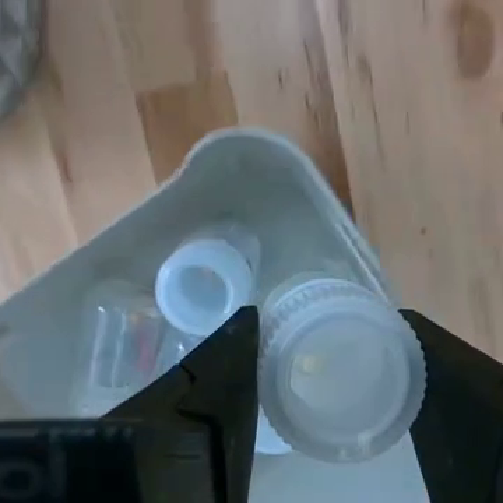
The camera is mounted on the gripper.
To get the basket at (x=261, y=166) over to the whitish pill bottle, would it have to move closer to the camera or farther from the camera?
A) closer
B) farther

A

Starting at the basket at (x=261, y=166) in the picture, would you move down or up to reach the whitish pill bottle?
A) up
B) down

B

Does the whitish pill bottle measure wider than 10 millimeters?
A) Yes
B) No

A

